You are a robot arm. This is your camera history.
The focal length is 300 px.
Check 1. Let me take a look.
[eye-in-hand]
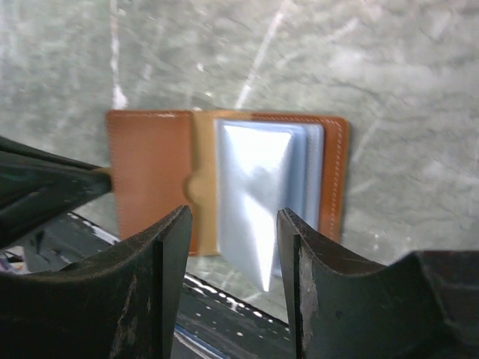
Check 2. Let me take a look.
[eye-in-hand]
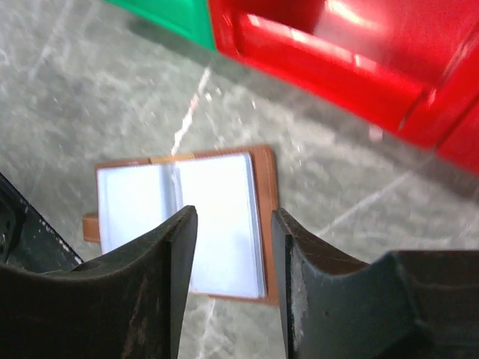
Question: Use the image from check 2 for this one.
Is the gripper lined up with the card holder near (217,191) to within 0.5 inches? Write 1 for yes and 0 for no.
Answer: 0

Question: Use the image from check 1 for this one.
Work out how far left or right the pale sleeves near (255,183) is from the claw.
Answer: Right by 0.3 inches.

